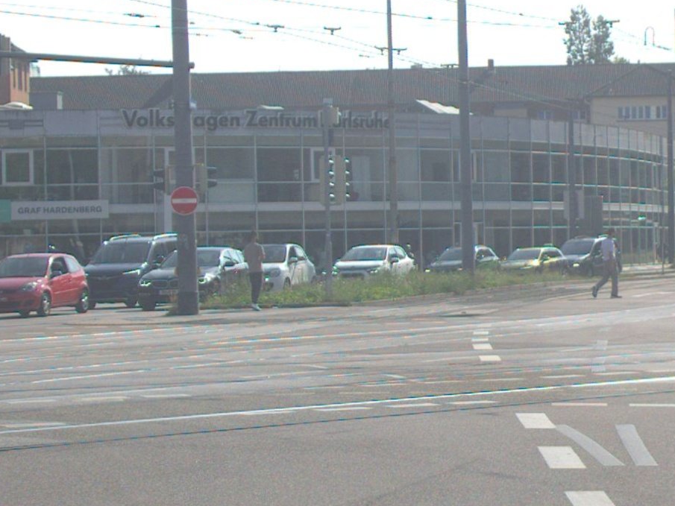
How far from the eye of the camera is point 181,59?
54.8 meters

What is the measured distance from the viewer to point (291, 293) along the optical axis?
194 ft

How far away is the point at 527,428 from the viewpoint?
792 inches

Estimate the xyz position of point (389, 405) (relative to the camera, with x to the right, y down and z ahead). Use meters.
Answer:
(0.46, 1.34, 22.70)

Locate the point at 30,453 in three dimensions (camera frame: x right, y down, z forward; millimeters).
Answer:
(-2178, 1417, 18229)

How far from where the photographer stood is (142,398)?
80.6 feet

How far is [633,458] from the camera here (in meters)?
17.7

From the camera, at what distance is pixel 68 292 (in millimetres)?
58620

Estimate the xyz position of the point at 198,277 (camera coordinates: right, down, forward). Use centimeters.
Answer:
(-330, 58, 6068)

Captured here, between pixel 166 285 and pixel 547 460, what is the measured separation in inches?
1686

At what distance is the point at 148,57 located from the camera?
180 feet

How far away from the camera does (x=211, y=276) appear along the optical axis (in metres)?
54.4

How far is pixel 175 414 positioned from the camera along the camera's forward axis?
22115mm
